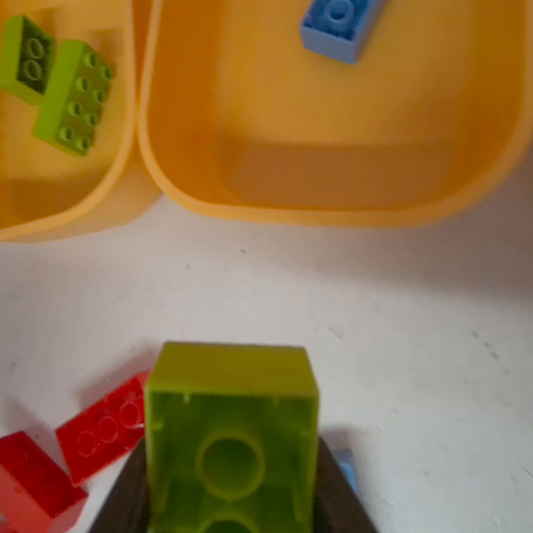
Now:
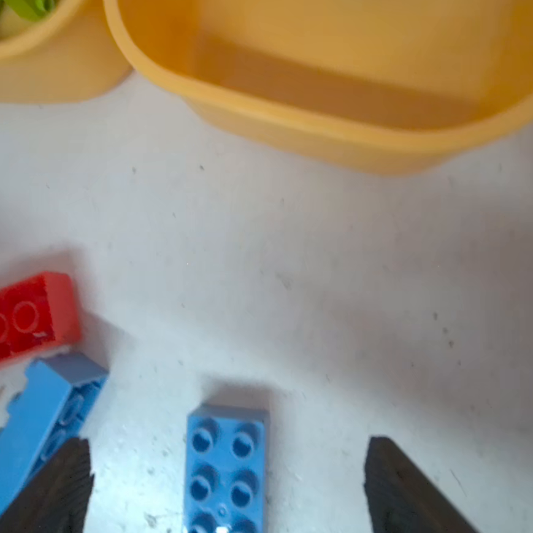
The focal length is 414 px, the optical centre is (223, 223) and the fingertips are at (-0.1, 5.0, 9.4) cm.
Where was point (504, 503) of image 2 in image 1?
out of view
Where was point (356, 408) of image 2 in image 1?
[427, 431]
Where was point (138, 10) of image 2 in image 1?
[166, 146]
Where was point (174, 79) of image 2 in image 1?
[212, 207]
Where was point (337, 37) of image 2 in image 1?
[330, 115]
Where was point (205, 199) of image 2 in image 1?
[252, 277]
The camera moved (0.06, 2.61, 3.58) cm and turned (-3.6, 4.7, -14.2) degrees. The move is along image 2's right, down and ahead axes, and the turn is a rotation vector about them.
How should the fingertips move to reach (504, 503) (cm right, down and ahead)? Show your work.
Same point in image 1: out of view, so can't triangulate
Estimated depth ≈ 15.4 cm
Right of the camera ≈ 10.5 cm
Down from the camera ≈ 9.8 cm
Offset = (right, down, depth) − fingertips = (10.5, 9.8, 15.4) − (-0.1, 5.0, 9.4) = (10.6, 4.8, 6.0) cm
Is that point where the fingertips would close? no
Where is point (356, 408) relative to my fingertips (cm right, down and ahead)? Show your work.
Same point in image 1: (427, 431)
Lens distortion: small, but non-square pixels can throw off triangulation
Estimated depth ≈ 17.1 cm
Right of the camera ≈ 5.5 cm
Down from the camera ≈ 7.2 cm
Offset = (right, down, depth) − fingertips = (5.5, 7.2, 17.1) − (-0.1, 5.0, 9.4) = (5.6, 2.2, 7.7) cm
Is that point where the fingertips would close? no
